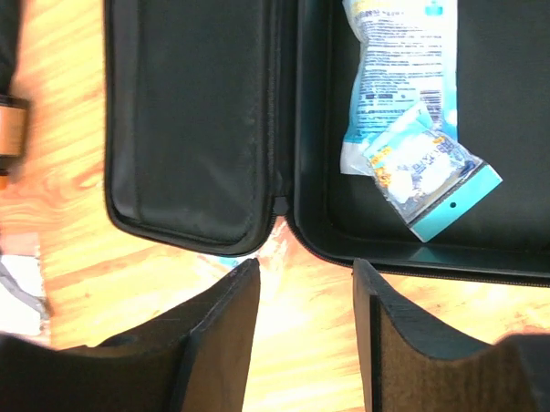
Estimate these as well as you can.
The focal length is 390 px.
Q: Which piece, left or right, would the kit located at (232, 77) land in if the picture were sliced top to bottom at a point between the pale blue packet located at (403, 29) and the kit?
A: Left
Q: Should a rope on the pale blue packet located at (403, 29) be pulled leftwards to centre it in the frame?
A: Yes
